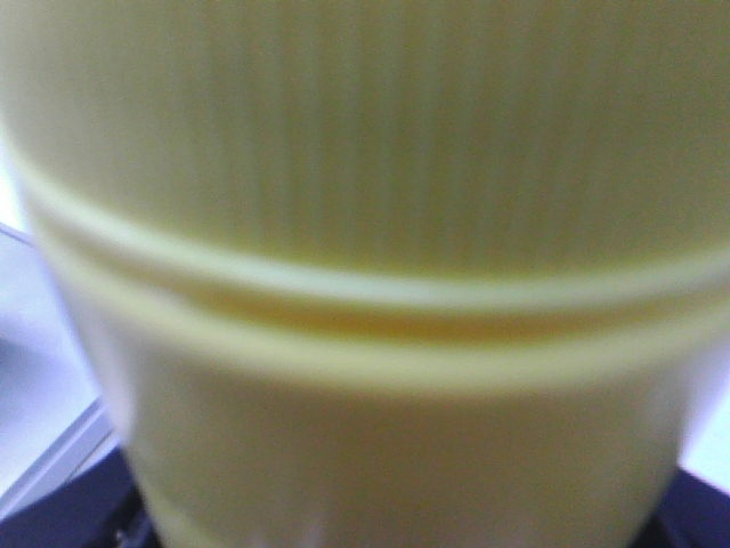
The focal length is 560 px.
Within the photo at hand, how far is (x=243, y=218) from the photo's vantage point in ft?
0.539

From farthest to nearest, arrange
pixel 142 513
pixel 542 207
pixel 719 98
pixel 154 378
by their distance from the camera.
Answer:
pixel 542 207, pixel 719 98, pixel 154 378, pixel 142 513

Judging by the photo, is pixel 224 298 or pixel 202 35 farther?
pixel 224 298

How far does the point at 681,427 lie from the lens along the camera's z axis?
0.199m

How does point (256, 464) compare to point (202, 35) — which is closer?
point (256, 464)

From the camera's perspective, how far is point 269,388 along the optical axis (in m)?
0.087

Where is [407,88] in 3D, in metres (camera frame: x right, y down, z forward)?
(0.010, -0.039, 0.128)

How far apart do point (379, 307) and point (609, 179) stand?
0.079m

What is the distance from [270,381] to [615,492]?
50 mm

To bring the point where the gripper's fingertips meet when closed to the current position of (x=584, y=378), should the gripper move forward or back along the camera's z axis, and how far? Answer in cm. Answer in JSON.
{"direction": "forward", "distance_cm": 2.5}

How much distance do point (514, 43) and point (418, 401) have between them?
72mm

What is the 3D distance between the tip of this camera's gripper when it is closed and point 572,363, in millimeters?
58

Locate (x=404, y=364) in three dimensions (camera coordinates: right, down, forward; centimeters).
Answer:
(0.8, 2.0, 10.8)

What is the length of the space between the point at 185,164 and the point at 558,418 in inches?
4.55

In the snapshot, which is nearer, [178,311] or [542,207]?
[178,311]

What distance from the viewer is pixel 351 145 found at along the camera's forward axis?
14.2cm

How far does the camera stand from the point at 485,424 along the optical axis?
90 millimetres

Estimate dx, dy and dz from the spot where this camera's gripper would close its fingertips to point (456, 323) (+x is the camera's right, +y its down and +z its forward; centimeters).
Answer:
(2.1, -1.6, 2.7)

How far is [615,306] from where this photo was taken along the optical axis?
208mm

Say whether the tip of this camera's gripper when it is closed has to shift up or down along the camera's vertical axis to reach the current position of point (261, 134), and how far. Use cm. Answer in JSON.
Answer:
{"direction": "up", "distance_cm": 6.0}

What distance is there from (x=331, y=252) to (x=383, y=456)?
0.103m

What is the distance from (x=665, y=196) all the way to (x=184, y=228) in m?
0.158

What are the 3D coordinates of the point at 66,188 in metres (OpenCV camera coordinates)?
(-0.104, -0.025, 0.200)

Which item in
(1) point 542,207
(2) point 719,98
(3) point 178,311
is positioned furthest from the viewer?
(1) point 542,207

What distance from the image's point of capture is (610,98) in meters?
0.123

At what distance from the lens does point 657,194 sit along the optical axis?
7.35 inches

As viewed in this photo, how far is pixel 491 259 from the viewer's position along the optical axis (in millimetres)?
173
